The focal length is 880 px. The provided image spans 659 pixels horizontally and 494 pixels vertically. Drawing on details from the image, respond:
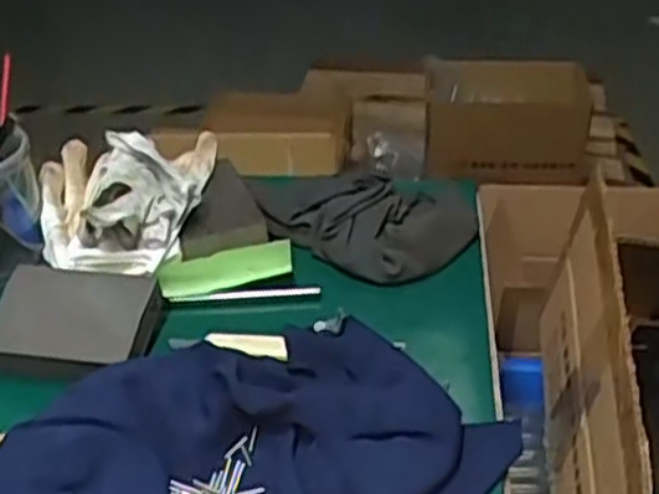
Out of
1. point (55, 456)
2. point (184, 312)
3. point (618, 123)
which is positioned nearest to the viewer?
point (55, 456)

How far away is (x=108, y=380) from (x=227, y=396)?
0.229 feet

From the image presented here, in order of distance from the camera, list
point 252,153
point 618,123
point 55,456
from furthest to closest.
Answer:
point 618,123 → point 252,153 → point 55,456

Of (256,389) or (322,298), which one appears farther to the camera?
(322,298)

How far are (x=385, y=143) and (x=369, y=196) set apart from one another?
1.14m

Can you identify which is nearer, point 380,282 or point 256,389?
point 256,389

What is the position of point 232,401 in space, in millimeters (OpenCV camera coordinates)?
(-53, 85, 484)

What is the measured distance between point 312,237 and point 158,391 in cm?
20.0

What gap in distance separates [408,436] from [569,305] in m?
0.32

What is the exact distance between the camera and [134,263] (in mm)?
606

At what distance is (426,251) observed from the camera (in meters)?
0.64

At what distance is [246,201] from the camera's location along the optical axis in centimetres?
66.6

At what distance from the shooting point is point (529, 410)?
833 millimetres

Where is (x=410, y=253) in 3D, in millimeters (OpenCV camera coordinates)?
(57, 5, 624)

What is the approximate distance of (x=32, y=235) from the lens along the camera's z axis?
0.64 m

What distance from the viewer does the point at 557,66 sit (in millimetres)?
1710

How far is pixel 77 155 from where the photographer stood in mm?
677

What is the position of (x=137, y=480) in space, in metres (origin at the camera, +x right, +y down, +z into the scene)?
(-0.098, 0.119, 0.444)

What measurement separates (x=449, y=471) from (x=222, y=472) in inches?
4.73

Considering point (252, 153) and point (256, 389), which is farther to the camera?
point (252, 153)

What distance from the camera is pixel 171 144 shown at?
3.834ft

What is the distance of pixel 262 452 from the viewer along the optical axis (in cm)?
47.6

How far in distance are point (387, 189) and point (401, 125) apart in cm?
190.9
